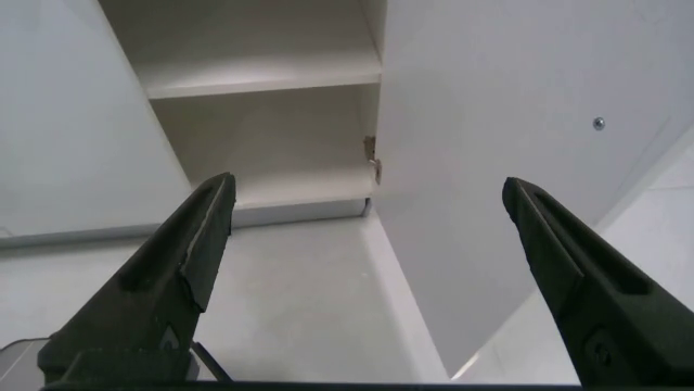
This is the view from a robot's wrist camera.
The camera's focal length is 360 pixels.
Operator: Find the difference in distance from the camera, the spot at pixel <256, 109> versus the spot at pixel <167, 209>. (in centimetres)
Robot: ~20.3 centimetres
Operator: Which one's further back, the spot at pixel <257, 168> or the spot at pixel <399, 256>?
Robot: The spot at pixel <257, 168>
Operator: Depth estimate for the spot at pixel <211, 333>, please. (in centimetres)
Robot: ~70.0 centimetres
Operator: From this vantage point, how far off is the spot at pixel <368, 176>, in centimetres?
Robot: ~81.7 centimetres
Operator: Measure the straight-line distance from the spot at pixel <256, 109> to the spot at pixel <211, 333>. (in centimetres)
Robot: ~55.8 centimetres
